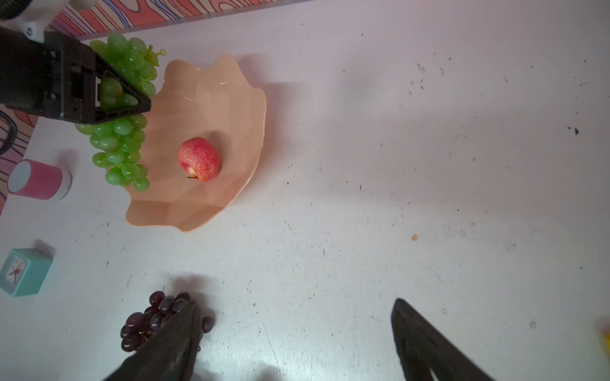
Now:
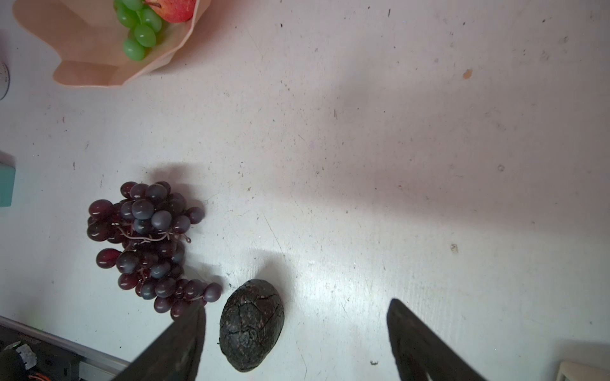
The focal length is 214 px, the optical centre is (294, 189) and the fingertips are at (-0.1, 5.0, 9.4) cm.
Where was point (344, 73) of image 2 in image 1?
[331, 223]
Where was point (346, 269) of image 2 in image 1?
out of view
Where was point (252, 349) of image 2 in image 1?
out of view
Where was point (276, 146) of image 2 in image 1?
[278, 271]
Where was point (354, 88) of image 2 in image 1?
[338, 235]
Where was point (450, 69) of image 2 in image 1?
[402, 232]
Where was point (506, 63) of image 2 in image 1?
[438, 234]
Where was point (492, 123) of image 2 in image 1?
[434, 275]
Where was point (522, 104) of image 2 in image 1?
[453, 265]
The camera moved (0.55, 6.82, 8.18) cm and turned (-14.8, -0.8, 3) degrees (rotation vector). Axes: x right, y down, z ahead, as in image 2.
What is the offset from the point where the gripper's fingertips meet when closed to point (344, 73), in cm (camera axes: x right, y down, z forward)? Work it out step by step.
Same point in image 1: (331, 223)
Lens distortion: small, but non-square pixels can throw off triangulation
Estimated depth ≈ 20.1 cm
Right of the camera ≈ 4.8 cm
Down from the camera ≈ -10.3 cm
Offset = (right, down, depth) - fingertips = (4.8, -10.3, 20.1) - (-0.1, 5.0, 9.4) = (4.9, -15.3, 10.7) cm
Is that point where the fingertips would close? no
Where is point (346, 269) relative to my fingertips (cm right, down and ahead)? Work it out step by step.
Same point in image 1: out of view, so can't triangulate
Estimated depth ≈ 20.3 cm
Right of the camera ≈ 5.0 cm
Down from the camera ≈ 7.1 cm
Offset = (right, down, depth) - fingertips = (5.0, 7.1, 20.3) - (-0.1, 5.0, 9.4) = (5.1, 2.1, 10.9) cm
Is that point where the fingertips would close? no
